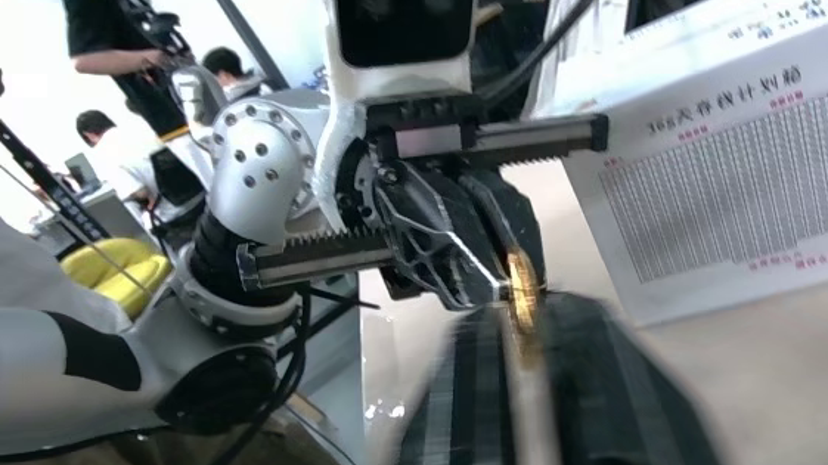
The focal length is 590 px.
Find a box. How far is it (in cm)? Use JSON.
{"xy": [759, 174], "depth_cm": 29.4}
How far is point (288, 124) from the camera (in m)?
0.282
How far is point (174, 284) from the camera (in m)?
0.331
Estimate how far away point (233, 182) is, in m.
0.287
